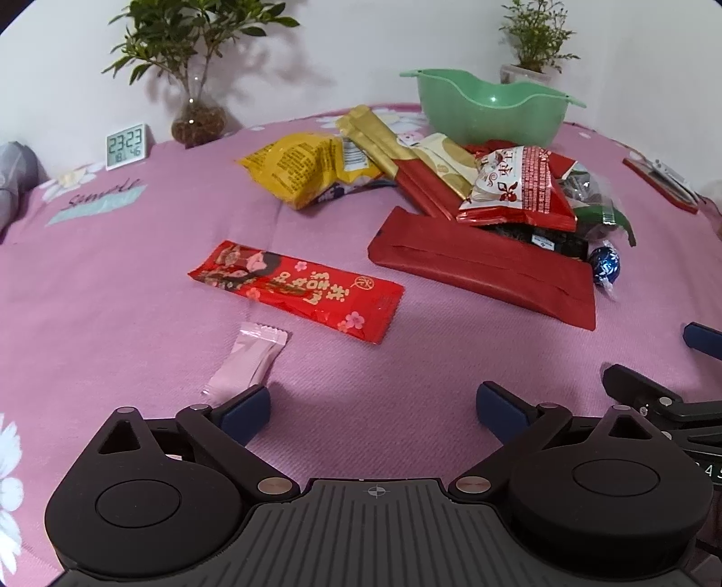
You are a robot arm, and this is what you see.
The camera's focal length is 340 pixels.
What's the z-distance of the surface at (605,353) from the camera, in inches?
That's 6.5 in.

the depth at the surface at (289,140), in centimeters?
I'd estimate 25.0 cm.

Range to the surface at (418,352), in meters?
The surface at (418,352) sits about 0.172 m away.

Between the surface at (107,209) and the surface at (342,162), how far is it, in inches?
It comes to 12.7 in.

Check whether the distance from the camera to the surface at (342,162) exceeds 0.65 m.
no

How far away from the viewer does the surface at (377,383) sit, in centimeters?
About 16.0 cm from the camera.

